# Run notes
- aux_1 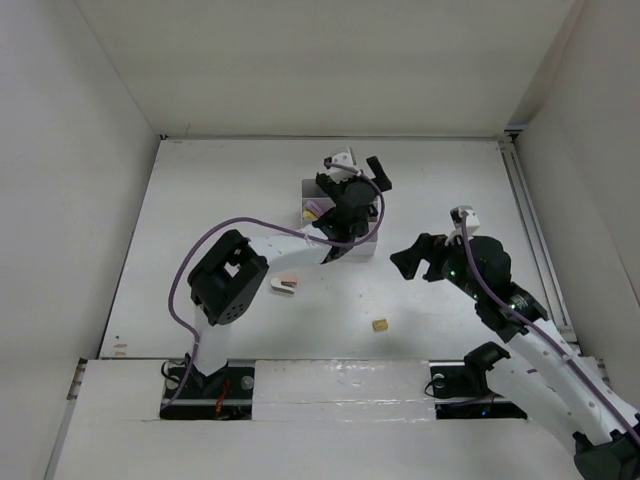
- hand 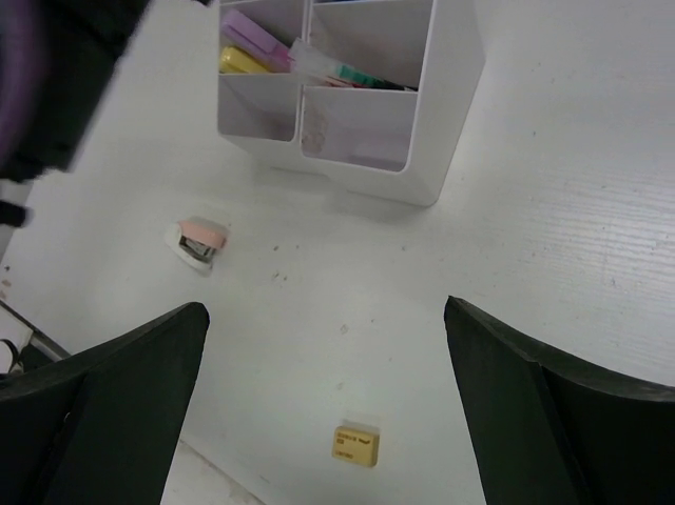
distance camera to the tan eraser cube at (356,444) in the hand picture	0.307 m.
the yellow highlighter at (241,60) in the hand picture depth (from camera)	0.347 m.
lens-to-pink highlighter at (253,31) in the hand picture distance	0.333 m.
